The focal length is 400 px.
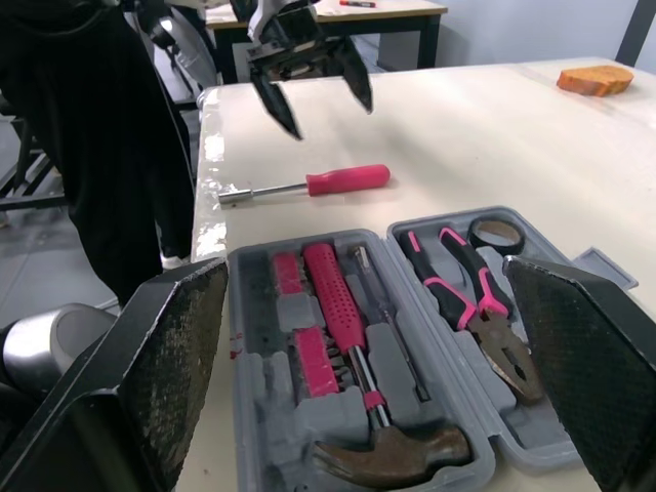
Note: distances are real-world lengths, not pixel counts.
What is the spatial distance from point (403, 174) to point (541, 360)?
0.357 meters

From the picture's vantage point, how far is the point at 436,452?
7.60 inches

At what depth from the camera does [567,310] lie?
0.075 meters

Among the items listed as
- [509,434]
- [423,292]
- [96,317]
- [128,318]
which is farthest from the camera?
[96,317]

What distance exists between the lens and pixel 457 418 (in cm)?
20.6

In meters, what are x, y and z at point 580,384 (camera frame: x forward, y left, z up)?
(0.072, -0.045, -0.025)

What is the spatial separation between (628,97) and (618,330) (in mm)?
714

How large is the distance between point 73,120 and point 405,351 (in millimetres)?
847

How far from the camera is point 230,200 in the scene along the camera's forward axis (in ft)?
1.335

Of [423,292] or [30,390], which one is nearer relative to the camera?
[423,292]

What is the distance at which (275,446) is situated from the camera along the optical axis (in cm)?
20.3

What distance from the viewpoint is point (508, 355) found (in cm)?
23.2

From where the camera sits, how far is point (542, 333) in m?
0.085

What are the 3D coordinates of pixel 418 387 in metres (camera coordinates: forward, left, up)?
(0.224, -0.050, -0.080)

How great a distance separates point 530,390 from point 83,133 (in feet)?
2.972

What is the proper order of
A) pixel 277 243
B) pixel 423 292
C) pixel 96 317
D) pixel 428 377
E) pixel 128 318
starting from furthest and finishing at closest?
pixel 96 317 > pixel 277 243 > pixel 423 292 > pixel 428 377 > pixel 128 318

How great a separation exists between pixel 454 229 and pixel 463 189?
0.090 metres

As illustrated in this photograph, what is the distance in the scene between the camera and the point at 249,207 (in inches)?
15.67

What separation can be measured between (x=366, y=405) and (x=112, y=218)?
0.887 m

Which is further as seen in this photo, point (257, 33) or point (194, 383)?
point (257, 33)

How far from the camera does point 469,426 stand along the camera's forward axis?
0.662 feet

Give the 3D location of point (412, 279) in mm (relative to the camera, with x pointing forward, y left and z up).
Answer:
(280, -58, -24)

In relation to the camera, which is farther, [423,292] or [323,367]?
[423,292]
